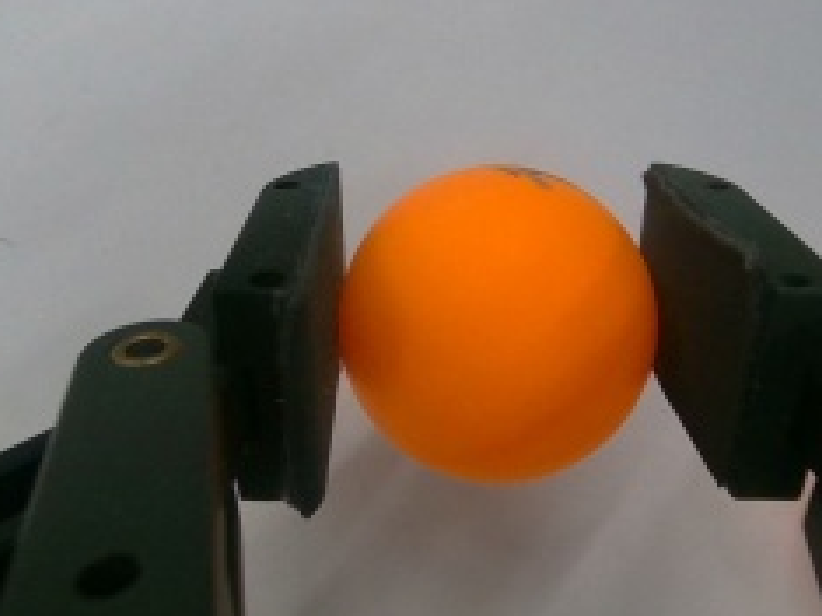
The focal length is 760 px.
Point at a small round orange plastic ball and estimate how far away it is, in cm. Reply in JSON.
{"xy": [498, 295], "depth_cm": 8.5}
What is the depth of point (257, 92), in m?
0.165
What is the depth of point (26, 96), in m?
0.158
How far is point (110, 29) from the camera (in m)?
0.169
